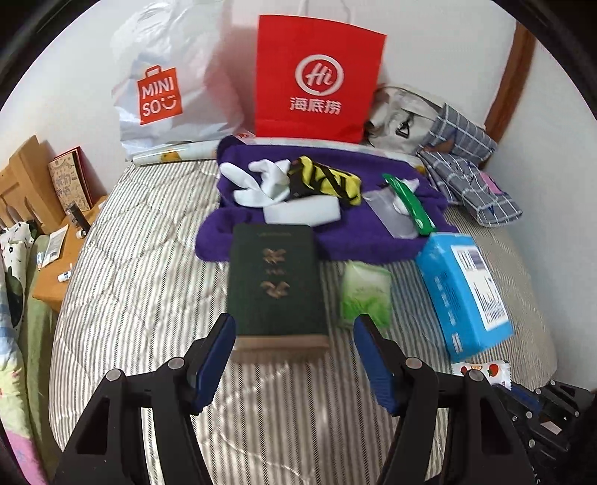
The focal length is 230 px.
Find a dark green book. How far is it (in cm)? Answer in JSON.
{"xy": [276, 307], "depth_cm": 16.9}
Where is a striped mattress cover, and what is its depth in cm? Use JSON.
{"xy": [141, 297], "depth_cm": 22.1}
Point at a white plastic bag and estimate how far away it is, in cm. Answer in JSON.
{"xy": [172, 93], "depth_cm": 26.0}
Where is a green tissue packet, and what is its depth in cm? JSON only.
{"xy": [365, 283], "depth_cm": 23.8}
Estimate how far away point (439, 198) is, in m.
0.318
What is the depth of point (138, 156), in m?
0.335
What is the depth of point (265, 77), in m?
0.312
